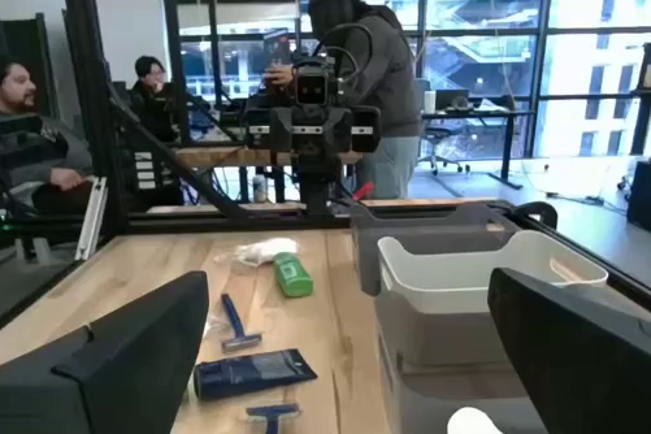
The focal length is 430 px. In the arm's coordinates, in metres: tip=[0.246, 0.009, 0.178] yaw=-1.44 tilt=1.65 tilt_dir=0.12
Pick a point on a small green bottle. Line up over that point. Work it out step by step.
Small green bottle: pixel (293, 277)
Going straight down, the gripper lands: below the image
Gap right in the image: about -0.051 m
Gap up in the image: about 0.383 m
Image right, in the arm's axes = (cos(yaw), sin(yaw)) = (cos(-1.44), sin(-1.44)) = (0.130, -0.991)
Image up, in the arm's axes = (-sin(yaw), cos(yaw)) = (0.991, 0.130)
Move = gap right * image right + gap up * image up = -0.051 * (0.130, -0.991) + 0.383 * (0.991, 0.130) = (0.373, 0.100) m
Goal = tip + move = (0.246, 0.009) + (0.373, 0.100) = (0.619, 0.109) m
Length of the move = sqrt(0.373^2 + 0.100^2) = 0.386 m
Lined up before the move (within 0.02 m)? 0.386 >= 0.02, so no
